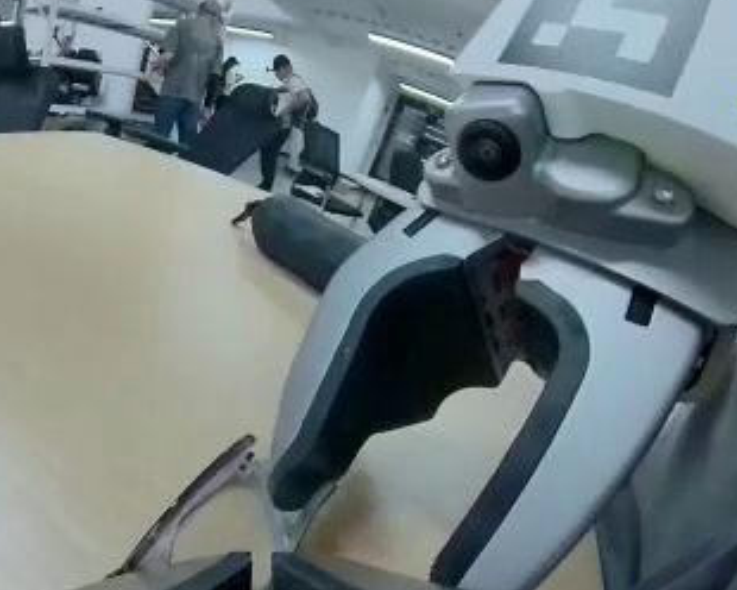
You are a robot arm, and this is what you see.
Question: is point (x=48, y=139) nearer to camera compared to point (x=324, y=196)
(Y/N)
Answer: Y

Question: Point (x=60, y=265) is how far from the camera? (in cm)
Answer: 19.9

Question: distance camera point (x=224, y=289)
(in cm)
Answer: 27.1

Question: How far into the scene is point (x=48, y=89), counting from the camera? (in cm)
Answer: 79.2

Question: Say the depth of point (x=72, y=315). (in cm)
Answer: 16.4

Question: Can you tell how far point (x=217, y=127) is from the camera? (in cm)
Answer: 149.4

